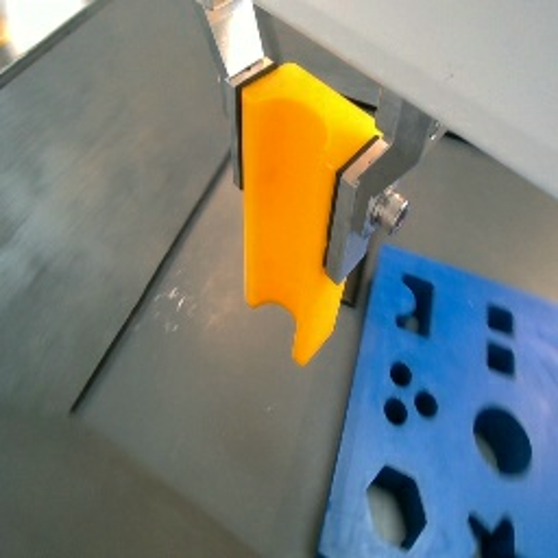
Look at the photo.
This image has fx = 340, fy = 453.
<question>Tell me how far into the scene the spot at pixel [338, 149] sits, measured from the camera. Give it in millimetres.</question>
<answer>112</answer>
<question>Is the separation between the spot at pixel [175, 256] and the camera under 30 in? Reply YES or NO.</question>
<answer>YES.</answer>
